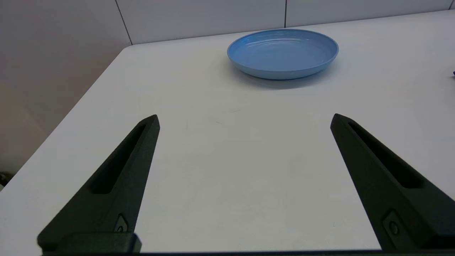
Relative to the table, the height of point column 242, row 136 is 0 millimeters.
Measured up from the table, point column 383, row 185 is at 125 millimeters.
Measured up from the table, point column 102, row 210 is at 139 millimeters.
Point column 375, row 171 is 126 millimeters above the table.
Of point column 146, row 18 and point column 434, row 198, point column 146, row 18 is lower.
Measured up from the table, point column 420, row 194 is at 130 millimeters.
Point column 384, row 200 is 122 millimeters above the table.
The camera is 197 millimeters above the table.
